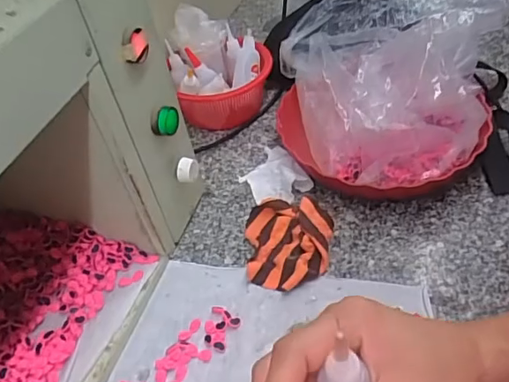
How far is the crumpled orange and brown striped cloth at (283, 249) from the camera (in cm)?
51.8
